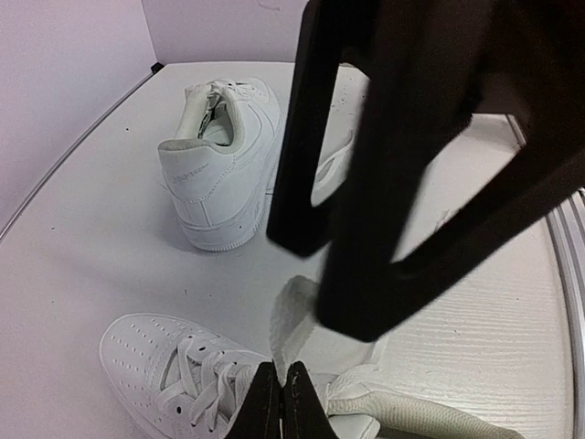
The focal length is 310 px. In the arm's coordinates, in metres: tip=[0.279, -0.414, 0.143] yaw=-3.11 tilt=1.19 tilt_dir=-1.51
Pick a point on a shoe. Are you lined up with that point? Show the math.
Shoe: pixel (218, 162)
Going straight down, the gripper lands at: (299, 413)
Offset right in the picture: about -0.052 m
Offset up in the picture: about 0.156 m
Picture right, in the arm's axes = (cos(yaw), sin(yaw)) = (cos(-3.11), sin(-3.11)) = (-1.000, -0.032)
Picture up, in the arm's axes = (-sin(yaw), cos(yaw)) = (0.032, -1.000)
Move = offset right * picture right + offset up * picture up = -0.052 * (-1.000, -0.032) + 0.156 * (0.032, -1.000) = (0.057, -0.154) m
New position = tip + move = (0.279, -0.414) + (0.057, -0.154) = (0.336, -0.568) m
Length of the move = sqrt(0.057^2 + (-0.154)^2) = 0.164 m
Lined up (within 0.02 m)? 0.164 >= 0.02, so no
